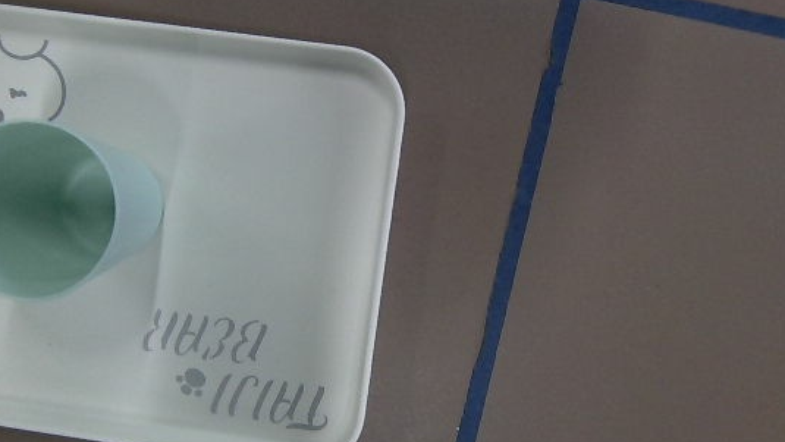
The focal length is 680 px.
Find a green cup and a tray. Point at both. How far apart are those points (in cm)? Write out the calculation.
Green cup: pixel (50, 206), depth ≈ 35.6 cm
Tray: pixel (223, 345), depth ≈ 36.5 cm
Offset in the image plane ≈ 11.6 cm
Depth offset = 36.5 - 35.6 = 0.9 cm
Distance = √(offset in the image plane² + depth offset²) = √(11.6² + 0.9²) = 11.6 cm
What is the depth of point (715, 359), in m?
0.36
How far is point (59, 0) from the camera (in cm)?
36.3
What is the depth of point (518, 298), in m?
0.36
